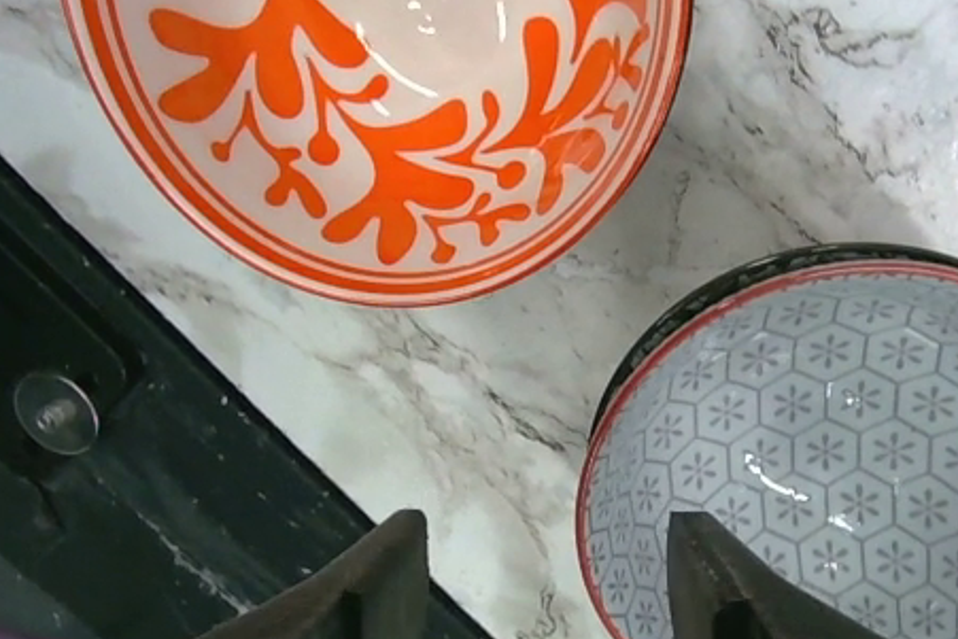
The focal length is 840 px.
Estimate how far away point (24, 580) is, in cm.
31.7
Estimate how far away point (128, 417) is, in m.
0.281
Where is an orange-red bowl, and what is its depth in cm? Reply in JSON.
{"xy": [396, 102], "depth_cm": 19.6}
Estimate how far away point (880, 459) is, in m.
0.173
